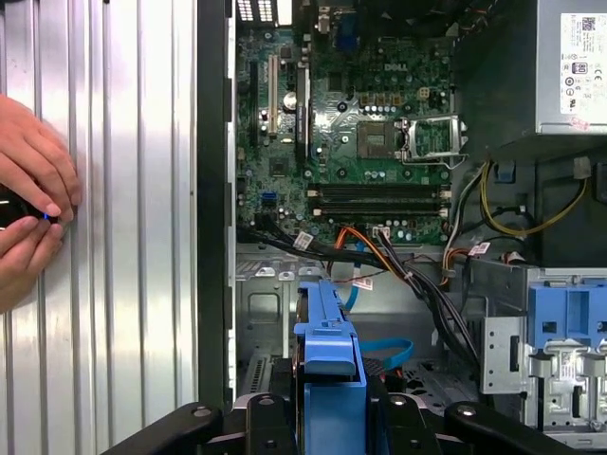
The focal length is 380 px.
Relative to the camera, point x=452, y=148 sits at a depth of 407 mm.
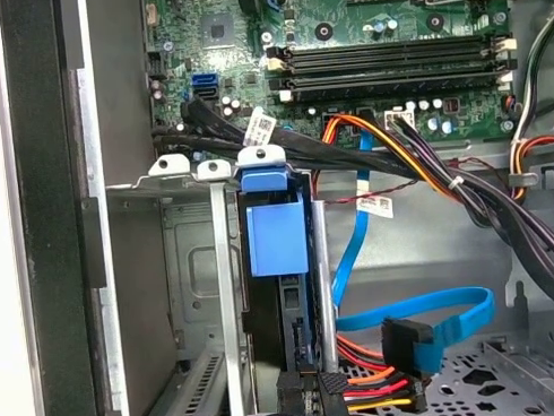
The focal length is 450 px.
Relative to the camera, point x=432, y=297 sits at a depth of 206 mm.
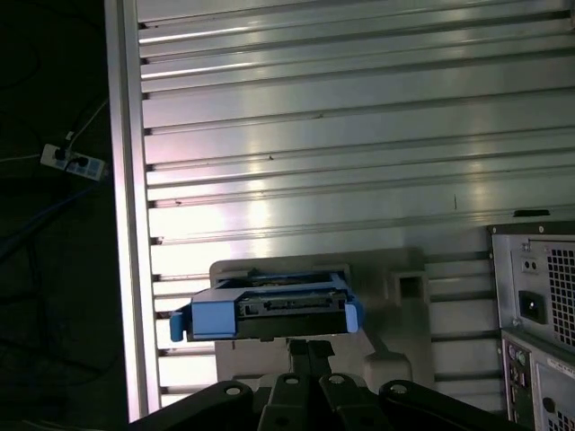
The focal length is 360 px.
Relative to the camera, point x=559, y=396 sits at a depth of 268 mm.
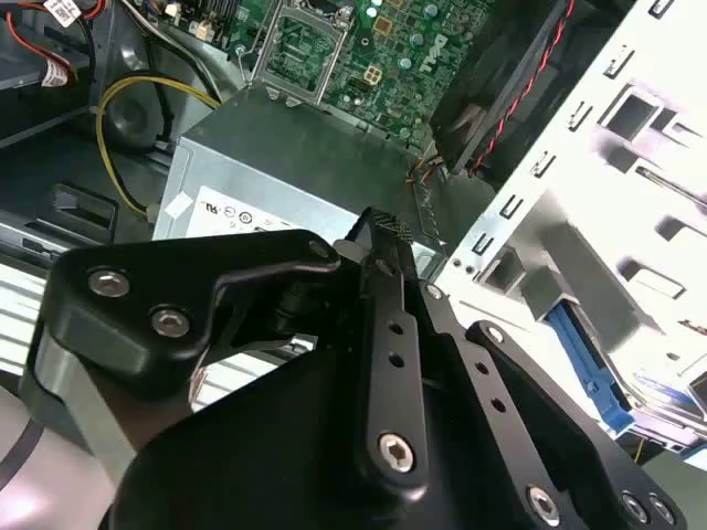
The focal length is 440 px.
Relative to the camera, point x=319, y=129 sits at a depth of 295 mm.
